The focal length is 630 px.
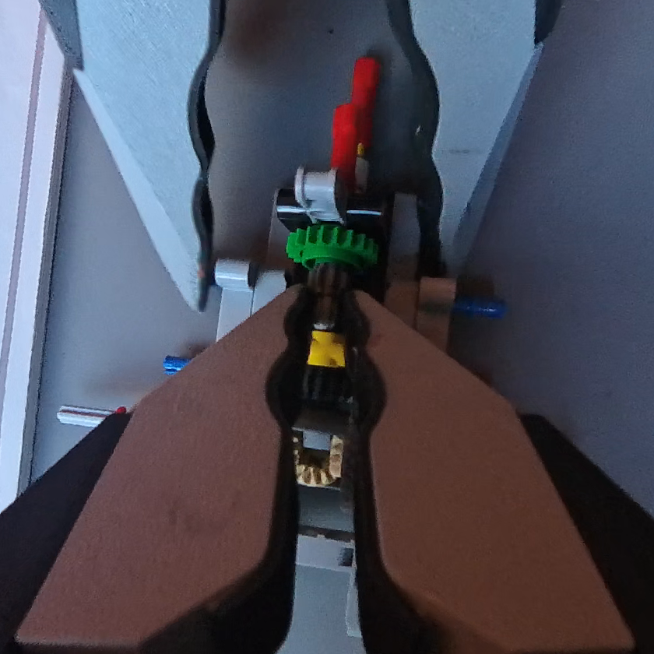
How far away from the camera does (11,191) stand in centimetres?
17.9

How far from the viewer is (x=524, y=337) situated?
16.9 cm

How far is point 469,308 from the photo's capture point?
0.536 feet

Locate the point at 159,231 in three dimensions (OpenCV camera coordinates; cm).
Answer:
(-3.9, -2.2, 14.7)

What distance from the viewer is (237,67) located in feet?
0.601

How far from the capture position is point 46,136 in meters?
0.180

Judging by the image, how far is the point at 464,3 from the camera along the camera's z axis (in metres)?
0.120

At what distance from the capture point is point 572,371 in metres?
0.167

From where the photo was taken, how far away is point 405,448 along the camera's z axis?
3.49 inches

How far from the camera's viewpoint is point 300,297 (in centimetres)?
12.6
